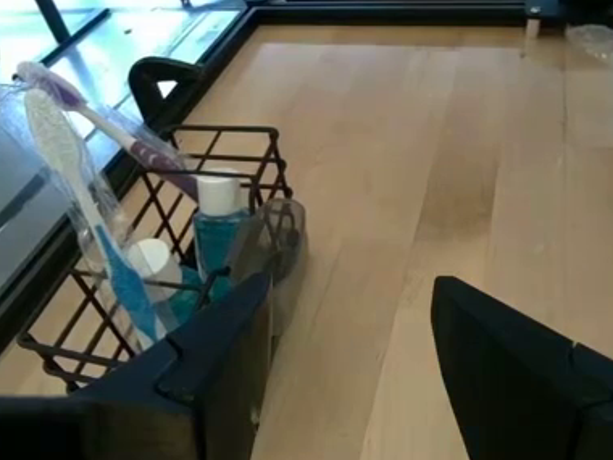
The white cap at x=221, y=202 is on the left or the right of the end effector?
left
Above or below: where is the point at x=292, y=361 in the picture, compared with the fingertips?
below
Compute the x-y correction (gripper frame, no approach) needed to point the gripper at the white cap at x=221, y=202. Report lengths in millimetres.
left 54 mm; down 38 mm
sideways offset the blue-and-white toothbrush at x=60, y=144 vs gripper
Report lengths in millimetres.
left 99 mm
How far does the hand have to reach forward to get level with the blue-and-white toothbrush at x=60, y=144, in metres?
0.088 m
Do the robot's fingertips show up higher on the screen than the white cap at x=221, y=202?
no
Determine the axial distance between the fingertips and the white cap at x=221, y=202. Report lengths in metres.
0.164 m
